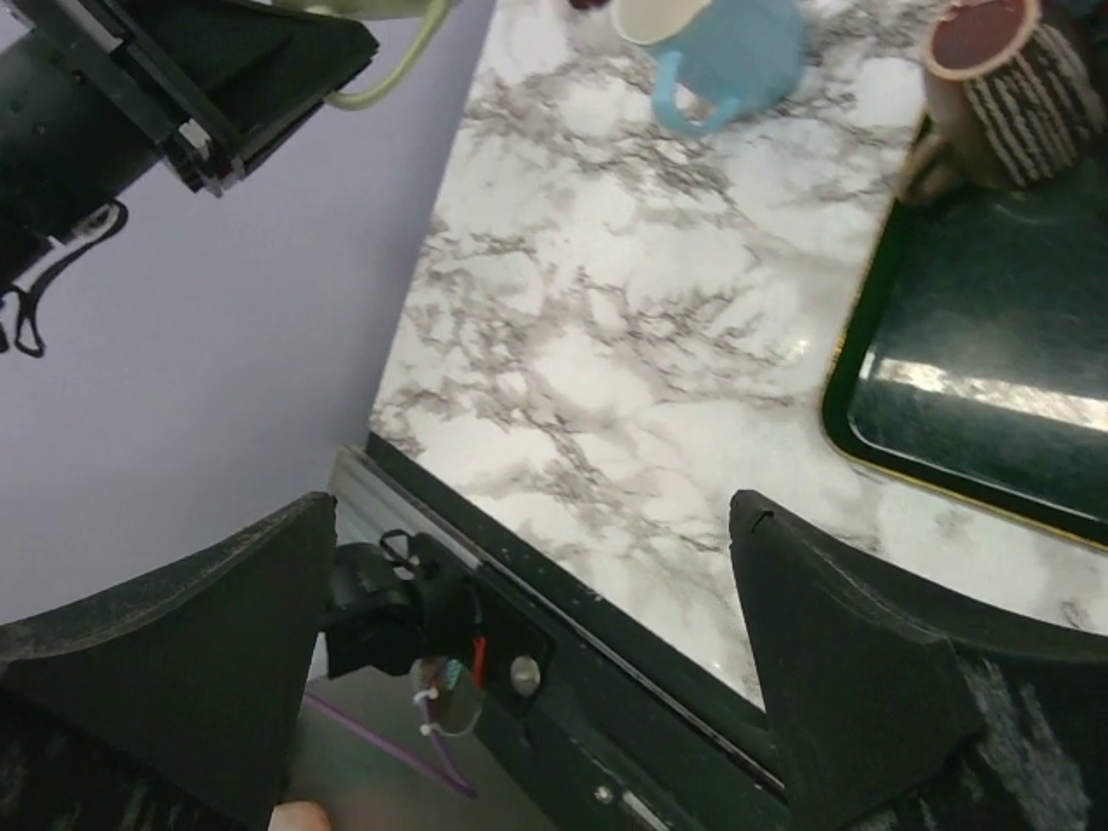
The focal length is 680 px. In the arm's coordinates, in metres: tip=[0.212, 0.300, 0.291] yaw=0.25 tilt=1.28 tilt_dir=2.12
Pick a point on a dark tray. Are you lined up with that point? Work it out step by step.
Dark tray: pixel (966, 385)
Where the gripper would land, going straight down: (934, 563)
Gap right in the image: about 0.030 m
Gap up in the image: about 0.085 m
Image right, in the arm's axes = (cos(yaw), sin(yaw)) = (cos(0.25), sin(0.25)) = (0.969, 0.247)
Image up, in the arm's axes = (-sin(yaw), cos(yaw)) = (-0.247, 0.969)
Move = gap right * image right + gap up * image up = 0.030 * (0.969, 0.247) + 0.085 * (-0.247, 0.969) = (0.008, 0.090) m
Goal = tip + move = (0.212, 0.300) + (0.008, 0.090) = (0.220, 0.390) m
Length of the move = sqrt(0.008^2 + 0.090^2) = 0.090 m
Lined up (within 0.02 m)? 0.090 >= 0.02, so no
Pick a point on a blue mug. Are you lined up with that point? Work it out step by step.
Blue mug: pixel (733, 52)
Where the gripper would land, going straight down: (934, 563)
Gap right in the image: about -0.035 m
Gap up in the image: about 0.282 m
Image right, in the arm's axes = (cos(yaw), sin(yaw)) = (cos(0.25), sin(0.25)) = (0.969, 0.247)
Image up, in the arm's axes = (-sin(yaw), cos(yaw)) = (-0.247, 0.969)
Move = gap right * image right + gap up * image up = -0.035 * (0.969, 0.247) + 0.282 * (-0.247, 0.969) = (-0.104, 0.265) m
Goal = tip + move = (0.212, 0.300) + (-0.104, 0.265) = (0.108, 0.565) m
Length of the move = sqrt((-0.104)^2 + 0.265^2) = 0.285 m
Lined up (within 0.02 m)? 0.285 >= 0.02, so no
